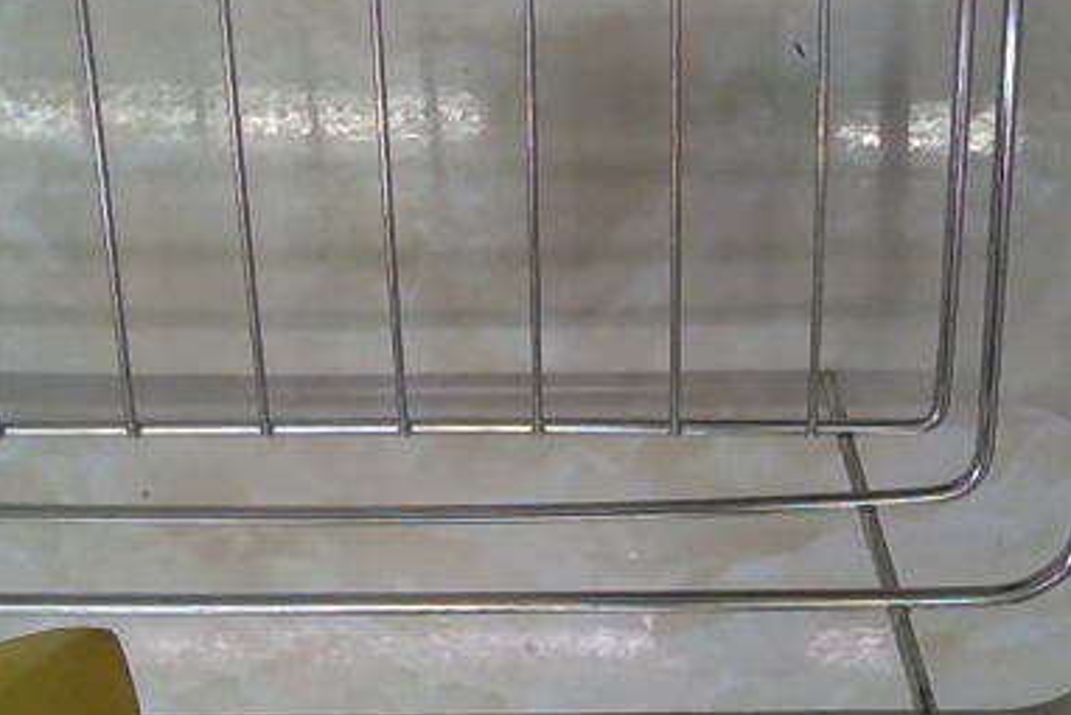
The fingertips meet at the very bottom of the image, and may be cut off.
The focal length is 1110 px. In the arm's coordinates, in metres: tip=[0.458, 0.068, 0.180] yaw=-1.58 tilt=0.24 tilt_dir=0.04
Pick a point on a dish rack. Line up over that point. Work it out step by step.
Dish rack: at (797, 396)
Going straight down, the gripper lands at: (678, 271)
Error right in the image: about 0.028 m
Error up in the image: about -0.032 m
Image right, in the arm's axes = (cos(yaw), sin(yaw)) = (cos(-1.58), sin(-1.58)) = (-0.009, -1.000)
Image up, in the arm's axes = (-sin(yaw), cos(yaw)) = (1.000, -0.009)
Move = error right * image right + error up * image up = 0.028 * (-0.009, -1.000) + (-0.032) * (1.000, -0.009) = (-0.032, -0.028) m
Goal = tip + move = (0.458, 0.068) + (-0.032, -0.028) = (0.426, 0.040) m
Distance to move = sqrt((-0.032)^2 + (-0.028)^2) = 0.043 m
Already lined up (within 0.02 m)? 0.043 >= 0.02, so no
